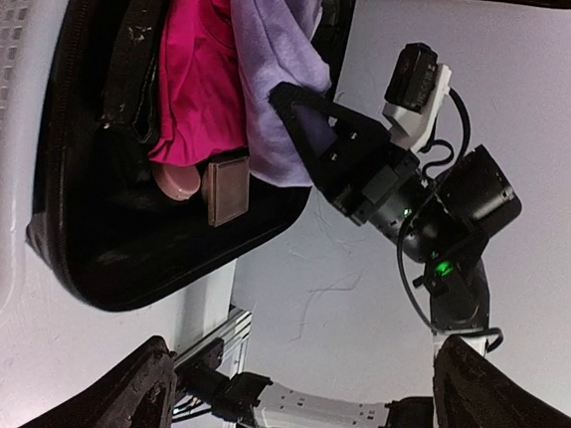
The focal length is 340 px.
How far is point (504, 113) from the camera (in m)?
0.47
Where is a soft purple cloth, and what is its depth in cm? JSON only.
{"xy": [275, 0], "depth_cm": 21.6}
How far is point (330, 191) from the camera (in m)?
0.24
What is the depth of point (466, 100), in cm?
49.7
